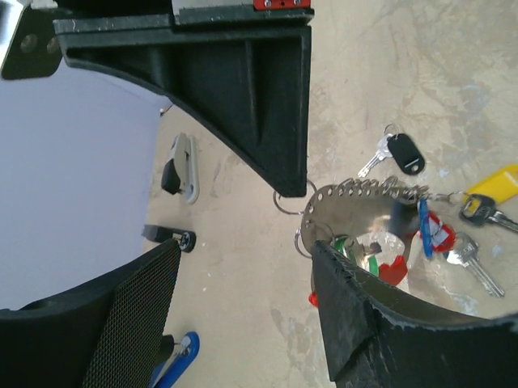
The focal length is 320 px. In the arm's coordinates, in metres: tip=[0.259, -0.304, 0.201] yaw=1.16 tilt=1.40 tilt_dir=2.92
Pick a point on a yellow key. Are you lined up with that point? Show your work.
Yellow key: pixel (500, 186)
Where the gripper would land if lowered straight down: (413, 296)
Gap right in the image ≈ 0.084 m
Gap up in the image ≈ 0.069 m
Image right, in the arm's axes = (cos(yaw), sin(yaw)) = (cos(1.16), sin(1.16)) = (0.399, 0.917)
Image up, in the arm's axes = (-sin(yaw), cos(yaw)) = (-0.917, 0.399)
Move = gap right * image right + gap up * image up = 0.084 * (0.399, 0.917) + 0.069 * (-0.917, 0.399) = (-0.030, 0.105) m
New position = tip + move = (0.259, -0.304) + (-0.030, 0.105) = (0.229, -0.199) m
Length of the move = sqrt((-0.030)^2 + 0.105^2) = 0.109 m
Lined up (within 0.02 m)? 0.109 >= 0.02, so no
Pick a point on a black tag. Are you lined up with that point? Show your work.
Black tag: pixel (403, 149)
Where the gripper would land if lowered straight down: (413, 296)
Gap right in the image ≈ 0.025 m, after correcting for the viewing angle (in raw pixels, the point is left of the landing spot)
Gap up in the image ≈ 0.134 m
Image right, in the arm's axes = (cos(yaw), sin(yaw)) = (cos(1.16), sin(1.16)) = (0.399, 0.917)
Image up, in the arm's axes = (-sin(yaw), cos(yaw)) = (-0.917, 0.399)
Move = gap right * image right + gap up * image up = 0.025 * (0.399, 0.917) + 0.134 * (-0.917, 0.399) = (-0.113, 0.076) m
New position = tip + move = (0.259, -0.304) + (-0.113, 0.076) = (0.146, -0.228) m
Length of the move = sqrt((-0.113)^2 + 0.076^2) = 0.136 m
Lined up (within 0.02 m)? 0.136 >= 0.02, so no
